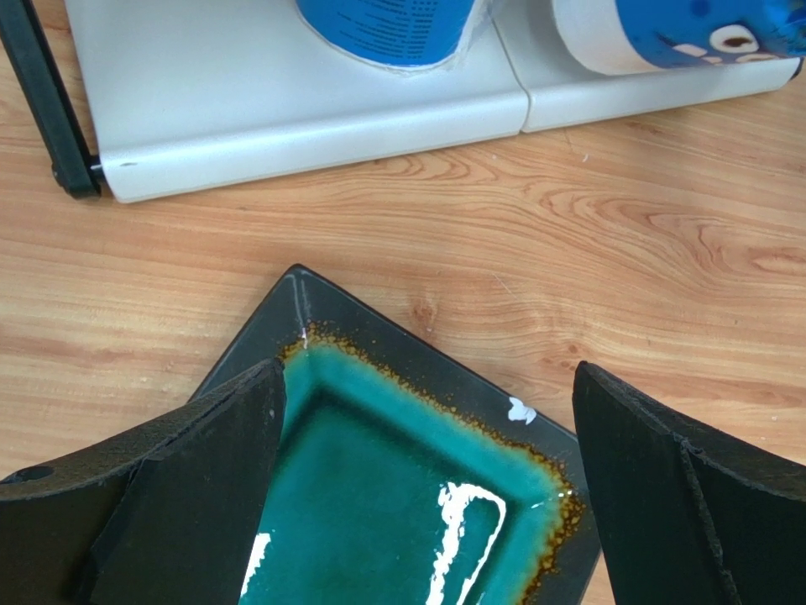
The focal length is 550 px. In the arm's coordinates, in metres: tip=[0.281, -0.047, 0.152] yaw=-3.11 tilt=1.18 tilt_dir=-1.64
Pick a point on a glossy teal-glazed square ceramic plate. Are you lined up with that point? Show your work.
Glossy teal-glazed square ceramic plate: at (426, 509)
Spot straight below the gripper: (365, 420)
Offset right in the picture ≈ 0.033 m
Offset up in the picture ≈ -0.042 m
Picture right, in the arm's axes = (cos(yaw), sin(yaw)) = (cos(-3.11), sin(-3.11)) = (-1.000, -0.032)
Picture up, in the arm's axes = (-sin(yaw), cos(yaw)) = (0.032, -1.000)
Move = offset right × picture right + offset up × picture up = 0.033 × (-1.000, -0.032) + (-0.042) × (0.032, -1.000) = (-0.034, 0.041) m
Goal = tip + move = (0.281, -0.047) + (-0.034, 0.041) = (0.247, -0.006) m
Length of the move = √((-0.034)² + 0.041²) = 0.053 m
Lined up (within 0.02 m)? 0.053 ≥ 0.02, so no
